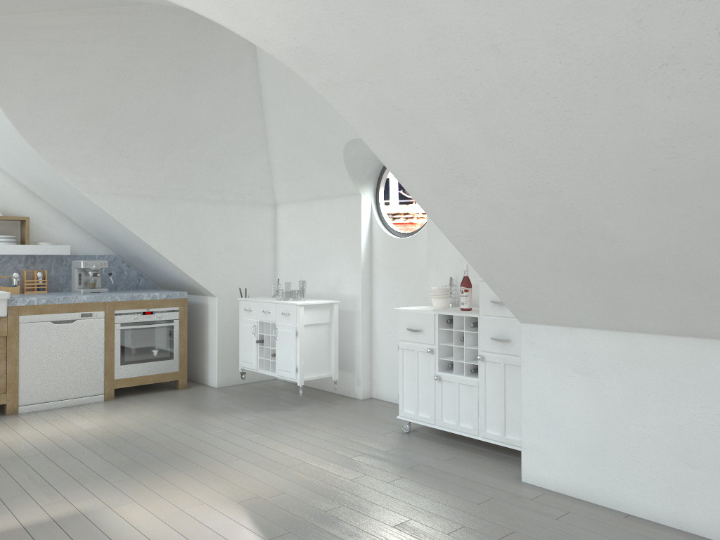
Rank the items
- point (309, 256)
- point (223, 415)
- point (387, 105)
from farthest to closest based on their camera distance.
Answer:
point (309, 256) → point (223, 415) → point (387, 105)

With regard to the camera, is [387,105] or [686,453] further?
[686,453]

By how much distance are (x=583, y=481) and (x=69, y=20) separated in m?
4.03

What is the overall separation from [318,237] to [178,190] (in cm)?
141

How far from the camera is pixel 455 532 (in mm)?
2907

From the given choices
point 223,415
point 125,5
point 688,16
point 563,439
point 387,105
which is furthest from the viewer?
point 223,415

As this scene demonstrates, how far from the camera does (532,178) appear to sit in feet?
8.11

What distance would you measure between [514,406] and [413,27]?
258cm

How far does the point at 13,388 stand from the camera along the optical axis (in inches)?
203

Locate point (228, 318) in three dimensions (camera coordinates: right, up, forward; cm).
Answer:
(-133, -68, 634)

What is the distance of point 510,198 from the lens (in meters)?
2.65

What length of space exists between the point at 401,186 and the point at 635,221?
40.6 metres

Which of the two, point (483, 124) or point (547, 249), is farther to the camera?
point (547, 249)

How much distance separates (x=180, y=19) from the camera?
4326 mm

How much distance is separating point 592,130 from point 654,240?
612mm

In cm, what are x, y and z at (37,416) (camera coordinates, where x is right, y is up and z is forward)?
(-264, -135, 510)

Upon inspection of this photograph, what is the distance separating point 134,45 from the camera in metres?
4.35

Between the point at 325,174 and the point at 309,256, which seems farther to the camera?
the point at 309,256

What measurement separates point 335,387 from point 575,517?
2769 mm

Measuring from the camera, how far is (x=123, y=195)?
5637 mm

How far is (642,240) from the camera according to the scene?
248cm

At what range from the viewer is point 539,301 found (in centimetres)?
328

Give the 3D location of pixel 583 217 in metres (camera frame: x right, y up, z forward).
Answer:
(0.91, 0.14, 2.53)
